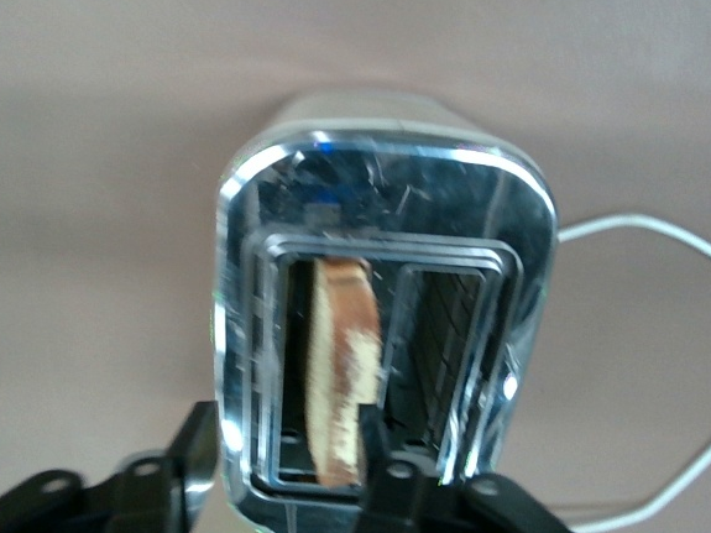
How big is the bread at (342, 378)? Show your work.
Physical size ≈ 9.9 cm
Opposite edges: (335, 487), (350, 260)
Size in pixels = √((350 − 335)² + (487 − 260)²) = 227 px
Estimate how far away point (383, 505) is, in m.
0.101
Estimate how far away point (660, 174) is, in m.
0.371
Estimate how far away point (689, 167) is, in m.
0.368
